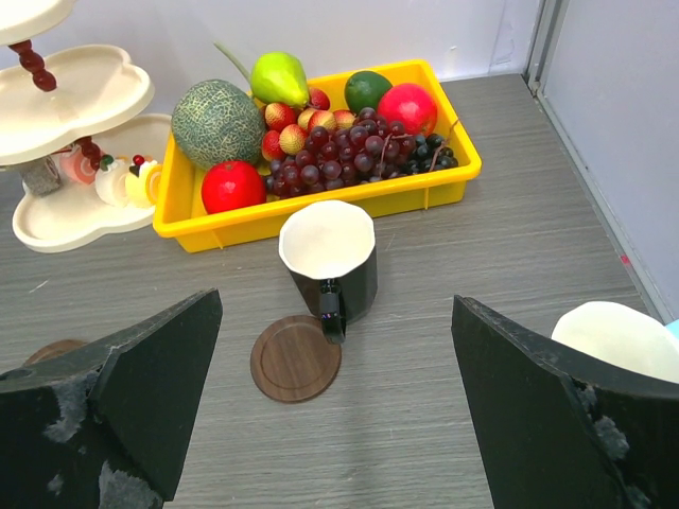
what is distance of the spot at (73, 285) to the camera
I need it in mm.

500 millimeters.

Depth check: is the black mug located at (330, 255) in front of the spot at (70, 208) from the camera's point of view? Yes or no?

Yes.

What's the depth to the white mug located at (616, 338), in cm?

28.9 centimeters.

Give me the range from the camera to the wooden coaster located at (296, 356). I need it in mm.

404 millimeters.

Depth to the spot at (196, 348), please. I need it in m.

0.128 meters.

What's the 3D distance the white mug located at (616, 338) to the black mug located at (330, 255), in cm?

22.2 centimeters.

